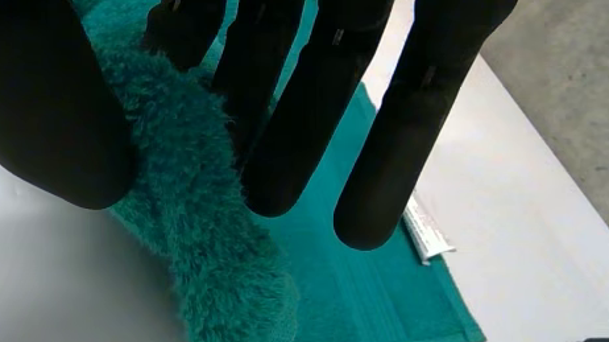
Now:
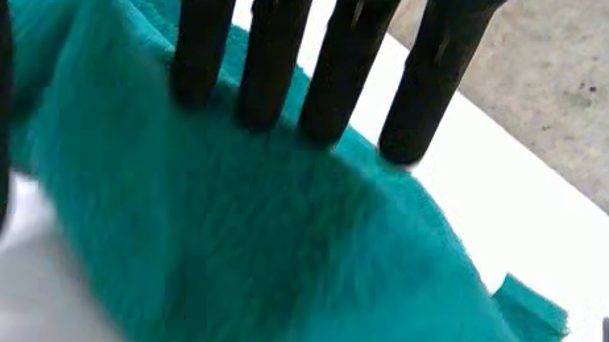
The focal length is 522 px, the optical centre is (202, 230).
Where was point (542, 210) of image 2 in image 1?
[563, 242]
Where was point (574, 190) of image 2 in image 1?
out of view
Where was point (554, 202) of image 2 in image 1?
[580, 238]
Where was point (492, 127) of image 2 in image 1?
[547, 156]
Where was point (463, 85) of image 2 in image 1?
[532, 110]
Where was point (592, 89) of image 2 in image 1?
out of view
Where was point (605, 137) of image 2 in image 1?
out of view
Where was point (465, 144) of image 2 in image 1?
[509, 167]
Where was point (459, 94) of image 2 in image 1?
[525, 118]
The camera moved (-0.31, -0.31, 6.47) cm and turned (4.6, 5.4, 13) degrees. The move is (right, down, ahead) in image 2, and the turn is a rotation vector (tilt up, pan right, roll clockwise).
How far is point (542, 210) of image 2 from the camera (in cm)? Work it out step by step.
Same point in image 1: (563, 242)
Lens distortion: small
Without the rotation = (563, 242) rotated by (-4.6, -5.4, -13) degrees = (493, 210)
Shift in x = 493 - 542 = -49 px
Pixels from centre = 493 - 202 = 291 px
Depth = (focal length × move right - pixels from centre × move ahead) / shift = (522 × (-0.31) - 291 × 6.47) / (-49) = (-161.82 - 1882.77) / (-49) = -2044.59 / (-49) = 41.7 cm
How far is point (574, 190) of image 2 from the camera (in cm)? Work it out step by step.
Same point in image 1: out of view, so can't triangulate
Depth ≈ 52.3 cm
